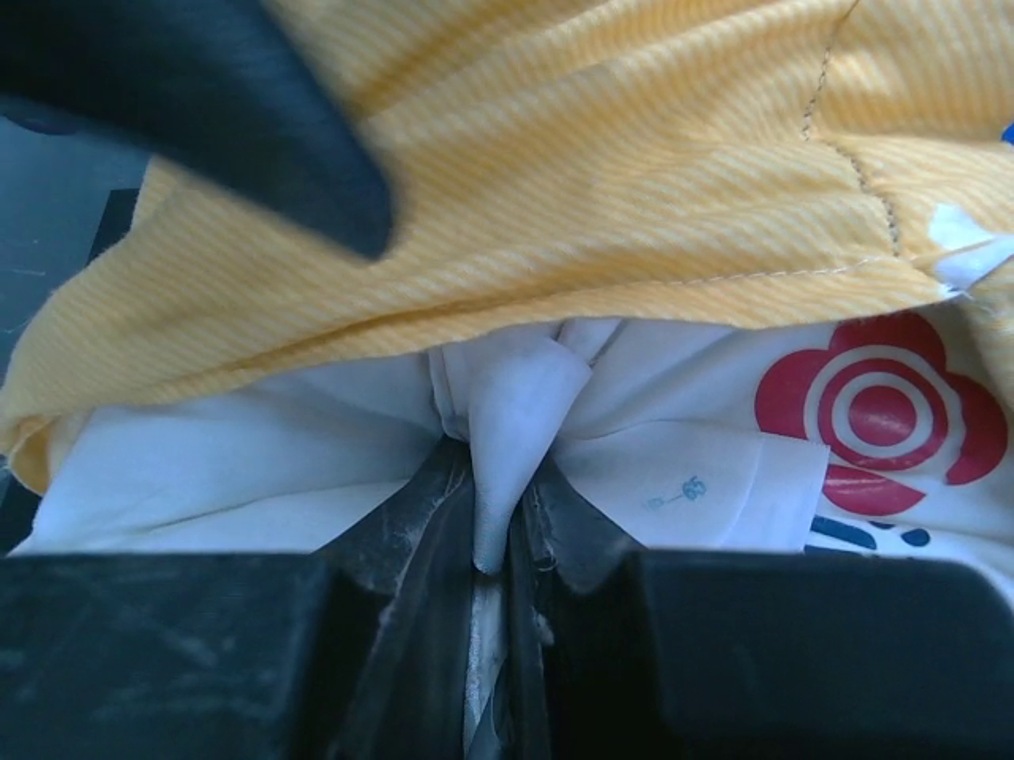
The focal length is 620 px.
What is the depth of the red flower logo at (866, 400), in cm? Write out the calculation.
Real size ≈ 3.2 cm
Opposite edges: (822, 350), (941, 486)
Size in pixels = √((941 − 822)² + (486 − 350)²) = 181 px
Distance from the camera = focal length × real size / size in pixels = 620 × 3.2 / 181 = 11.0 cm
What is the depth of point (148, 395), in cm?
11.3
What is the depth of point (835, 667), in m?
0.030
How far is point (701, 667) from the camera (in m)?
0.030
